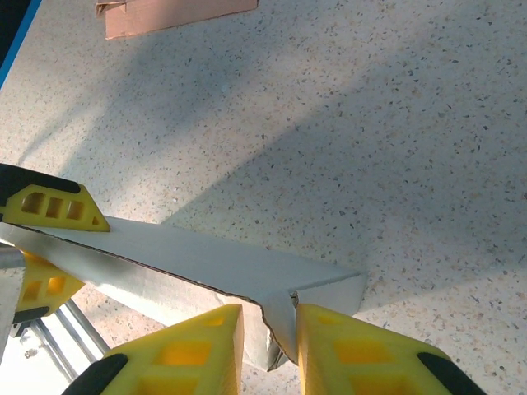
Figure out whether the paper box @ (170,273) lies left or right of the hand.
Left
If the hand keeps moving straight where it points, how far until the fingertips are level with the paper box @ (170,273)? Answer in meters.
Approx. 0.026 m
